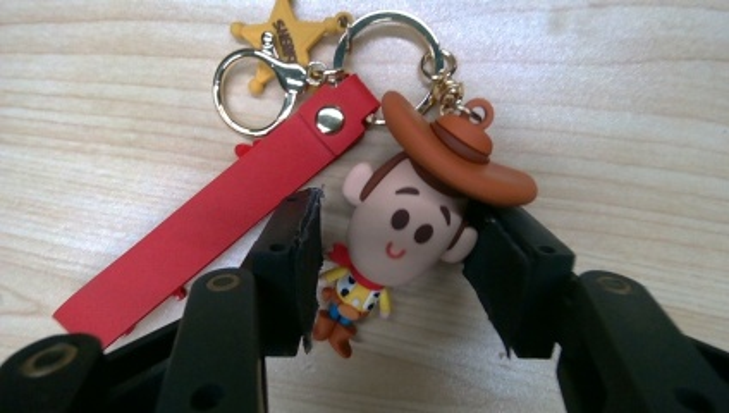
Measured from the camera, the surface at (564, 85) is 10 centimeters away.
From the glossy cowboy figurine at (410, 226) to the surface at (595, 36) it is 8 centimeters.
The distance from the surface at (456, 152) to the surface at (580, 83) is 6 centimeters.
